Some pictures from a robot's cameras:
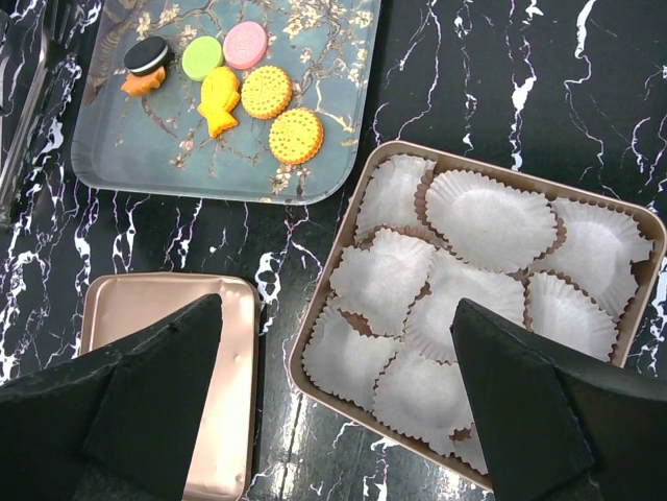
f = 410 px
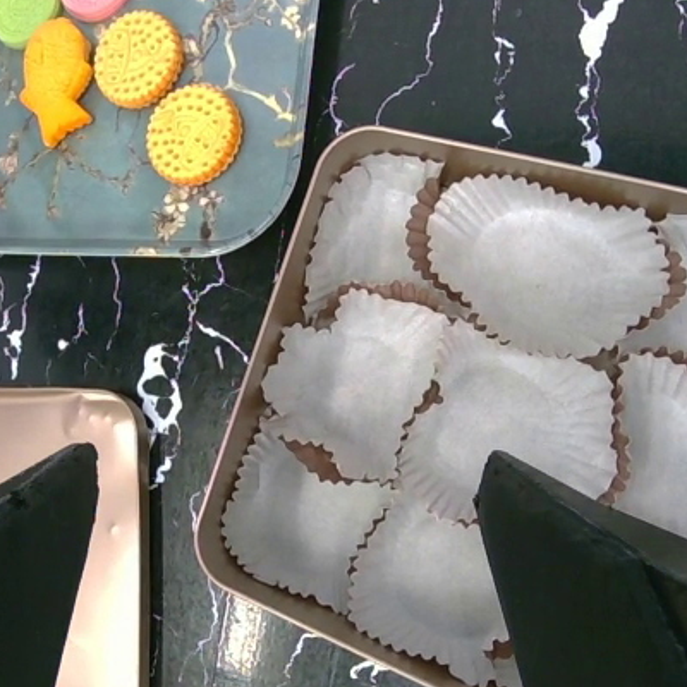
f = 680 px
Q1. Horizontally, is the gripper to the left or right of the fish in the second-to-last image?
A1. right

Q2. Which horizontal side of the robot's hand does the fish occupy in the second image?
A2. left

